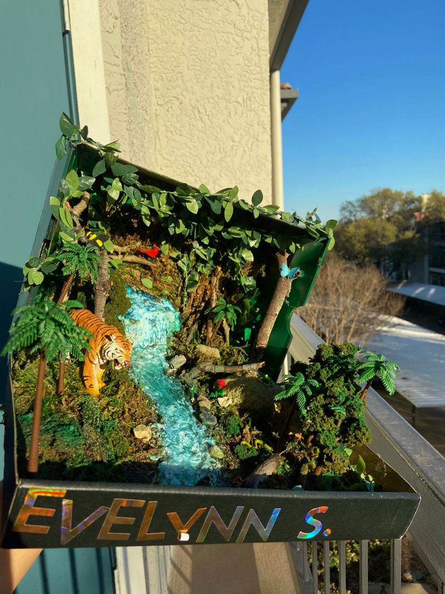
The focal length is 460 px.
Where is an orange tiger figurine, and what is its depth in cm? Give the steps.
Location: (101, 349)
Endpoints: (96, 315), (98, 395)
Size in pixels = √((98 − 96)² + (395 − 315)²) = 80 px
Real size ≈ 7.0 cm
Depth = focal length × real size ÷ size in pixels = 460 × 7.0 ÷ 80 = 40.2 cm
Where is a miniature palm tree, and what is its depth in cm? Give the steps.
Location: (73, 267)
Endpoints: (57, 392), (80, 244)
Size in pixels = √((80 − 57)² + (392 − 244)²) = 150 px
Real size ≈ 12.6 cm
Depth = focal length × real size ÷ size in pixels = 460 × 12.6 ÷ 150 = 38.6 cm
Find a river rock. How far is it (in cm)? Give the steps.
Location: (251, 393)
Endpoints: (225, 386), (274, 401)
Size in pixels = √((274 − 225)² + (401 − 386)²) = 51 px
Real size ≈ 5.3 cm
Depth = focal length × real size ÷ size in pixels = 460 × 5.3 ÷ 51 = 47.8 cm
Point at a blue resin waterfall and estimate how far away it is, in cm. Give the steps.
Location: (166, 390)
Endpoints: (135, 290), (193, 483)
Size in pixels = √((193 − 135)² + (483 − 290)²) = 202 px
Real size ≈ 19.5 cm
Depth = focal length × real size ÷ size in pixels = 460 × 19.5 ÷ 202 = 44.4 cm
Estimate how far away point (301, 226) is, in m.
0.471
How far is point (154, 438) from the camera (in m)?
0.386
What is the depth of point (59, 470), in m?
0.316
